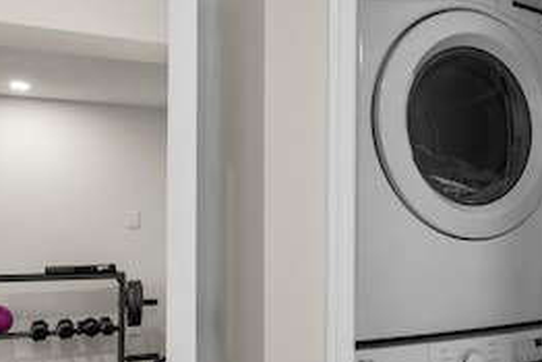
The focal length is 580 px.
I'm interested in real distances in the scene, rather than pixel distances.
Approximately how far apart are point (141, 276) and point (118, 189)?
76cm

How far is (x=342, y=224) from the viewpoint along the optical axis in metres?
1.14

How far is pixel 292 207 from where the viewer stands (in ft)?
3.73

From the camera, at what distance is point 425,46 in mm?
1374

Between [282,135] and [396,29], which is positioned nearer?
[282,135]

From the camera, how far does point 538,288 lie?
1436mm

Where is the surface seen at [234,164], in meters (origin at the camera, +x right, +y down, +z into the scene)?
(-0.06, -0.03, 1.31)

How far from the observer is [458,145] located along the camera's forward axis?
4.98 ft

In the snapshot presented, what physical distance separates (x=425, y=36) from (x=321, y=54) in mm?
355

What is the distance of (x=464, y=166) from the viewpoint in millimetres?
1512

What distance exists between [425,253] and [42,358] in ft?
14.6

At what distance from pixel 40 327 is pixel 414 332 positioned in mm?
4119

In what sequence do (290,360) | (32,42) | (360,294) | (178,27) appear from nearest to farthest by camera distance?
(178,27) < (290,360) < (360,294) < (32,42)

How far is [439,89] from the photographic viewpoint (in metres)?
1.50

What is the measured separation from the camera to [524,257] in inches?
56.1

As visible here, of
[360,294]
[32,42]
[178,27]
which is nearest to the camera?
[178,27]

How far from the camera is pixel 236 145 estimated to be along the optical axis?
1.30 m

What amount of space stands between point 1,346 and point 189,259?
4.74 metres

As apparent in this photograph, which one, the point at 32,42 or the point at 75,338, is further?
the point at 75,338

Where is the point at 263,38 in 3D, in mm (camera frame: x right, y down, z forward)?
(-1, -266, 1161)

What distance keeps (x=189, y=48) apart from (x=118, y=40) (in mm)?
1410

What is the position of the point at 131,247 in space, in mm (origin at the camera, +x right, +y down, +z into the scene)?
(-1120, 588, 5302)

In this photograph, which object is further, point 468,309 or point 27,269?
point 27,269
